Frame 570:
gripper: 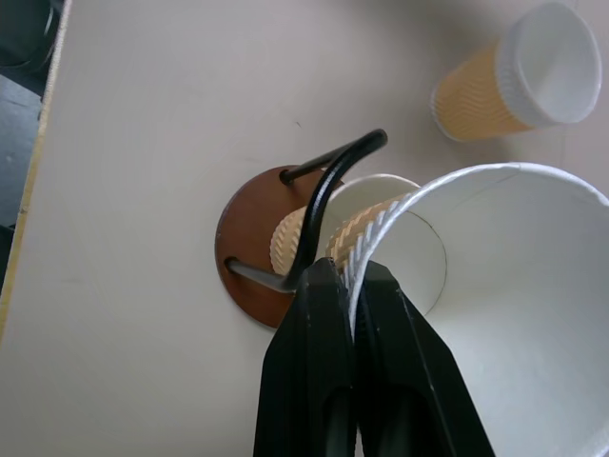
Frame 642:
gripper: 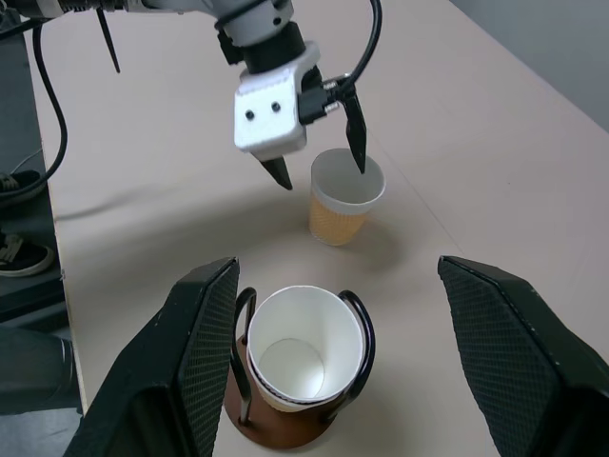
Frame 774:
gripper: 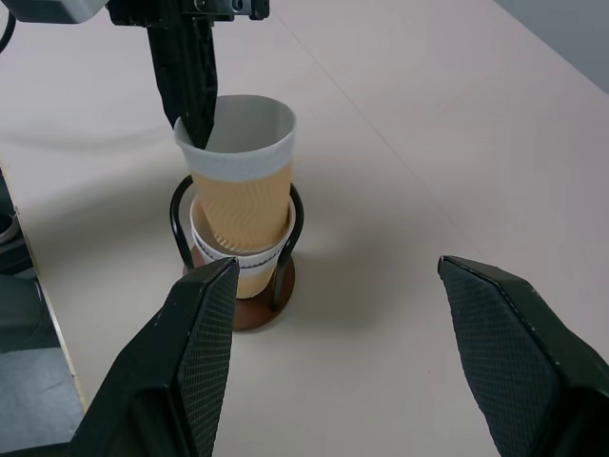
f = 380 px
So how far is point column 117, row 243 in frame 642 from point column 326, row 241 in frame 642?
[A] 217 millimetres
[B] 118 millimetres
A
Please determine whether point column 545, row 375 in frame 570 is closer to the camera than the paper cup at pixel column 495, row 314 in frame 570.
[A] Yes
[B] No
A
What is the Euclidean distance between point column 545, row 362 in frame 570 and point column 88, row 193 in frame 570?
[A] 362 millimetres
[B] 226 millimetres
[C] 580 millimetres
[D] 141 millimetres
B
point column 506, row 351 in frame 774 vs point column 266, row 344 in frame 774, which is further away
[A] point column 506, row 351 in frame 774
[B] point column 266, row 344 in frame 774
B
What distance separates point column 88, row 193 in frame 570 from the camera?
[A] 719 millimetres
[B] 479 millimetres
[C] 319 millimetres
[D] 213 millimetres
D
